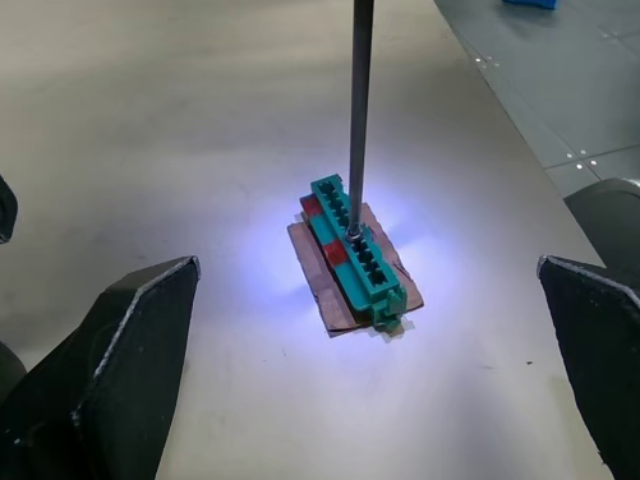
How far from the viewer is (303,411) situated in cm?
11.8

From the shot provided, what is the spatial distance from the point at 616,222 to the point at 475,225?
0.188 meters

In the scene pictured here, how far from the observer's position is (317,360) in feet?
0.413

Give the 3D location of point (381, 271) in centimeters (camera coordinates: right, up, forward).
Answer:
(1.6, -0.8, 13.0)

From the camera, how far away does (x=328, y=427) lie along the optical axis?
11.5 centimetres

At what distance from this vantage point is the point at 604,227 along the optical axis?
0.967 feet

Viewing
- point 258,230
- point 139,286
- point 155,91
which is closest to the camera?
point 139,286

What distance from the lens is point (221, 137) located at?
7.13 inches

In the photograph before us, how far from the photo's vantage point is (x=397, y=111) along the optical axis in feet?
0.615

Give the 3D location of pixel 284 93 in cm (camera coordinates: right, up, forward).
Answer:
(-1.4, 5.7, 19.7)

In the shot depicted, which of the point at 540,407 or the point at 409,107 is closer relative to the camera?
the point at 540,407

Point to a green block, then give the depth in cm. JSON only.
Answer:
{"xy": [357, 253], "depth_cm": 13.6}

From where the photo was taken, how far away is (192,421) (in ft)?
0.385

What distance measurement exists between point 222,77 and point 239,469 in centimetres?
15.1

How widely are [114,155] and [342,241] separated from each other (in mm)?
92

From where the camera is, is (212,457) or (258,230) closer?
(212,457)

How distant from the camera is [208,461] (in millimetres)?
112

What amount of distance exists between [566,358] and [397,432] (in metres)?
0.042
